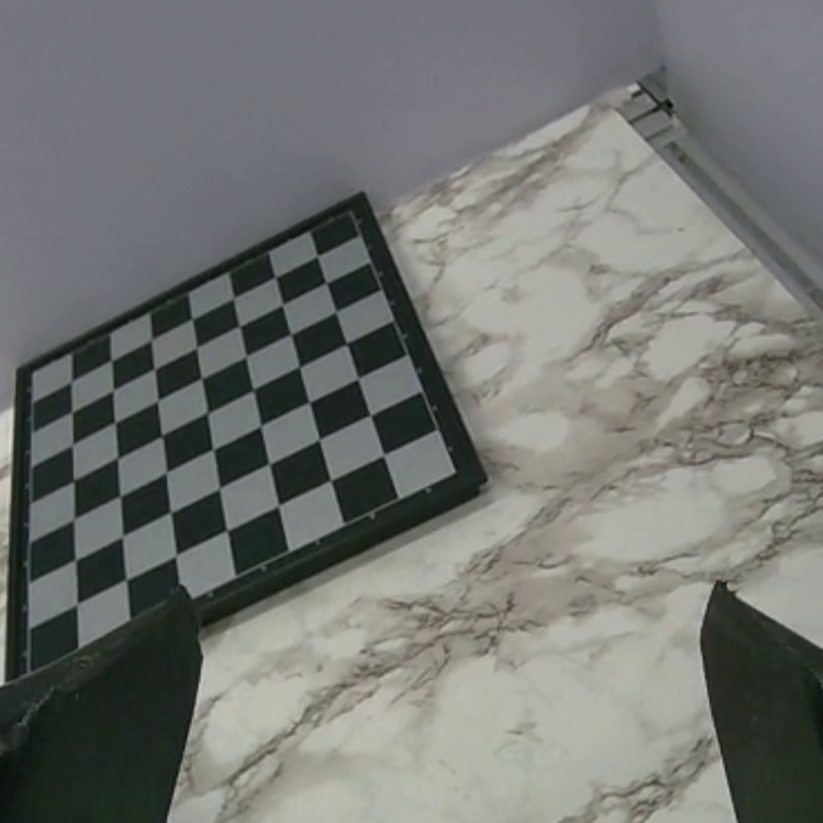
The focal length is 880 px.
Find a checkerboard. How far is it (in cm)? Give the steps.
Location: (239, 436)
Endpoints: (14, 539), (424, 342)
Size in the image = √((424 − 14)² + (539 − 342)²) = 455 px
True size ≈ 30.9 cm
Depth = focal length × true size ÷ size in the image = 880 × 30.9 ÷ 455 = 59.8 cm
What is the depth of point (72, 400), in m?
0.65
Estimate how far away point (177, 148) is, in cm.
61.9
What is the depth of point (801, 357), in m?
0.50
